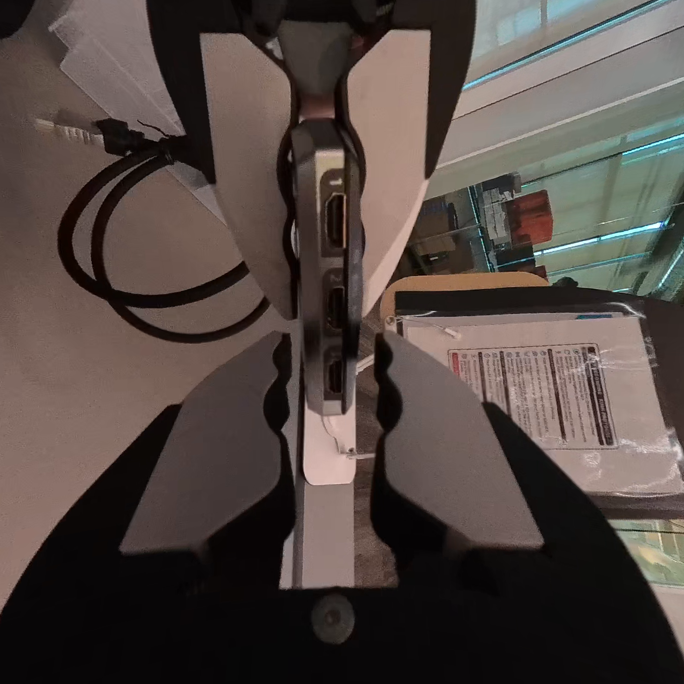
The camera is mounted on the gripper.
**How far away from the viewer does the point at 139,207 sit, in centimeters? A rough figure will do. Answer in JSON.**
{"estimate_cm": 34}

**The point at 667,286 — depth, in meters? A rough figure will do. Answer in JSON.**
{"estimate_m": 4.83}

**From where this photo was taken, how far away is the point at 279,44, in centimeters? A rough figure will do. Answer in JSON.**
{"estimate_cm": 14}

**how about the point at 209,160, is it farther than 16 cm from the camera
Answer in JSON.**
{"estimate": false}

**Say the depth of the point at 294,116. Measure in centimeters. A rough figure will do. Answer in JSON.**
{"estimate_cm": 12}

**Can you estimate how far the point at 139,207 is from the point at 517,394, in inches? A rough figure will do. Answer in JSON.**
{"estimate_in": 18}

